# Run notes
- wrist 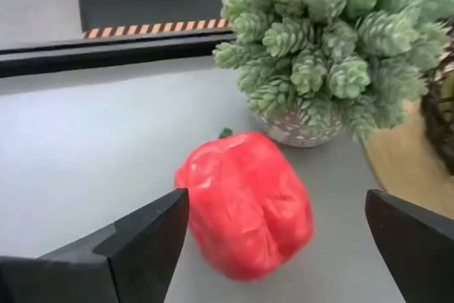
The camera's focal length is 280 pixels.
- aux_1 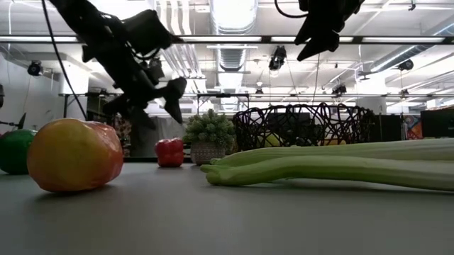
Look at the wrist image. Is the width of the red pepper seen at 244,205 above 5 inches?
no
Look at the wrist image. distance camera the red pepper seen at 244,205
6 inches
